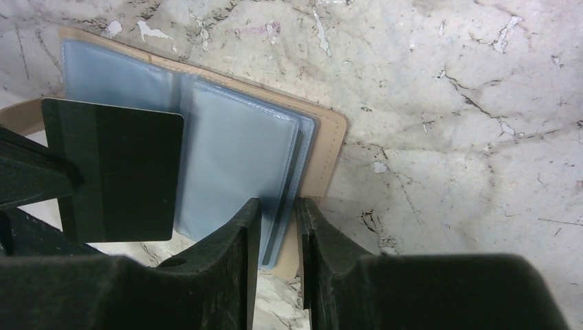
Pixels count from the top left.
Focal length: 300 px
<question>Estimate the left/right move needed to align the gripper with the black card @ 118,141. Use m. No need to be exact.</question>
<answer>left by 0.08</answer>
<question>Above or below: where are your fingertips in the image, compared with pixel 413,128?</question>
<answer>below</answer>
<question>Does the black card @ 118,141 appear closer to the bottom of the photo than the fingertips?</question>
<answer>no</answer>
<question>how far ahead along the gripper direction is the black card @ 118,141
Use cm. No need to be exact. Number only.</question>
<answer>2</answer>
